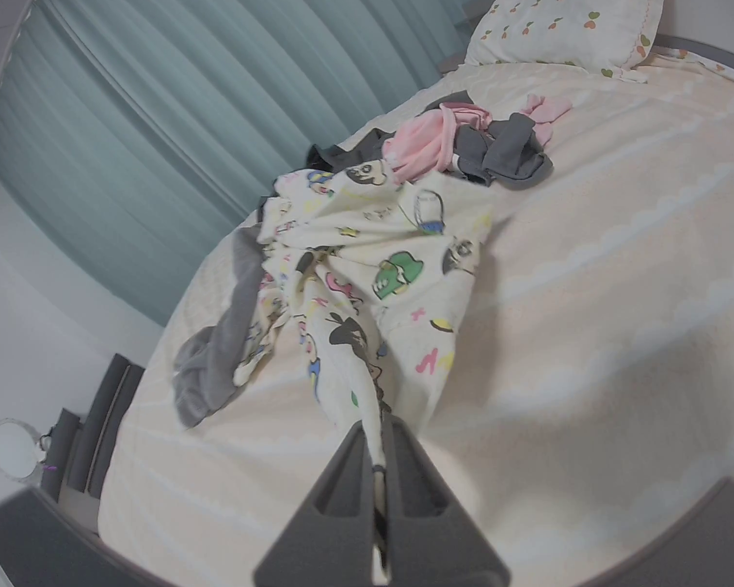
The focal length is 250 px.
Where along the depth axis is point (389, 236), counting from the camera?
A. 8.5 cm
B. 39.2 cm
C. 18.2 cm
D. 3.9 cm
C
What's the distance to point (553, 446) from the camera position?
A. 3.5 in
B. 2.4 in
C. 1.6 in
A
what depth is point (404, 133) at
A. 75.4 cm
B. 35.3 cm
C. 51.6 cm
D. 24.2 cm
D
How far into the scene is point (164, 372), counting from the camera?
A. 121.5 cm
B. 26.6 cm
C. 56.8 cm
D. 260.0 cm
C
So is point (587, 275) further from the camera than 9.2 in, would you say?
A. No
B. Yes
A
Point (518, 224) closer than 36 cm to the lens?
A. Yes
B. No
A
